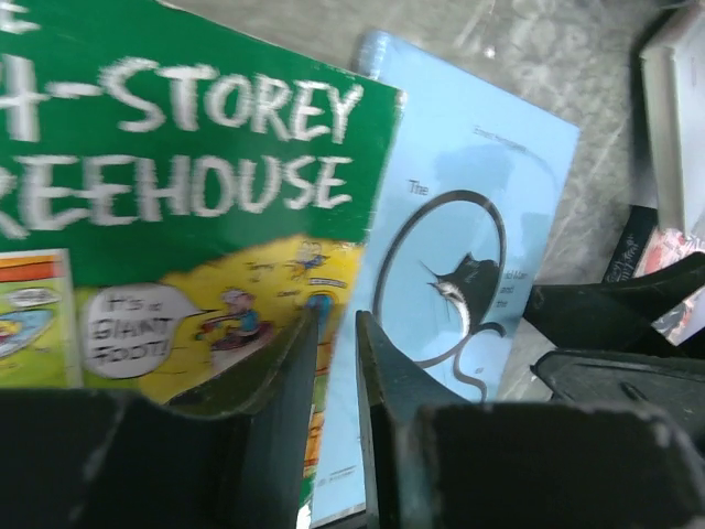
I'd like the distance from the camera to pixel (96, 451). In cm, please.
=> approx. 3.1 cm
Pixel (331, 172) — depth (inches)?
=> approx. 5.2 in
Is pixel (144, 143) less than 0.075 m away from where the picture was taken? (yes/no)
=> no
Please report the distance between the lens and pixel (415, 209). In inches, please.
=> approx. 7.3 in
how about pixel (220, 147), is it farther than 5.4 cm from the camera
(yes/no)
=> yes
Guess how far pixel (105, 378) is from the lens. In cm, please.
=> approx. 11.4 cm
